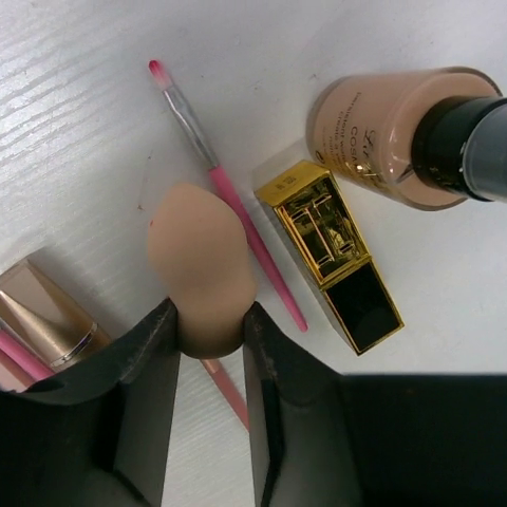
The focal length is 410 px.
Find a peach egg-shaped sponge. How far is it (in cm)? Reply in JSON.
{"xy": [195, 259], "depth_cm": 12.8}
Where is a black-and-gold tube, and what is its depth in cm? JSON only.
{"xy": [338, 259], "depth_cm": 14.5}
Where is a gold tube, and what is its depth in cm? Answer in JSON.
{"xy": [42, 312], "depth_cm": 13.5}
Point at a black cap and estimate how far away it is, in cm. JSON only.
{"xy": [448, 146], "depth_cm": 9.0}
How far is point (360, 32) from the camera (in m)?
0.139
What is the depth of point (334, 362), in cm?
19.0
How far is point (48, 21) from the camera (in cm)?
11.8
